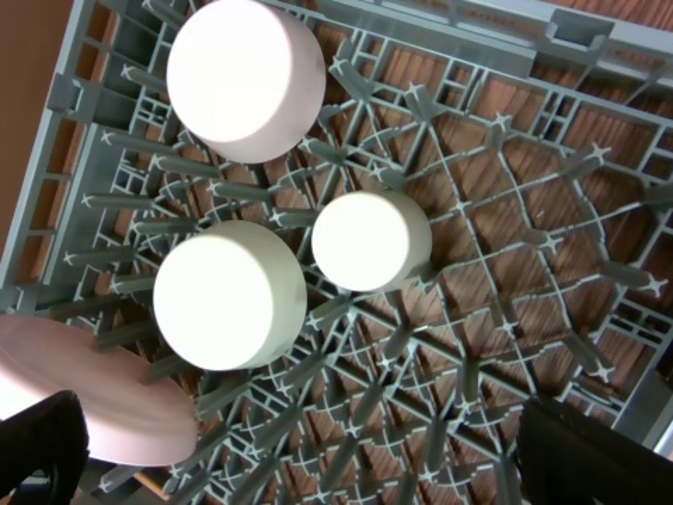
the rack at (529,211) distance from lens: 13.4 in
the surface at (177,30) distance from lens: 15.0 in
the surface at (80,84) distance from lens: 14.0 in
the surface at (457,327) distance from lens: 14.1 in
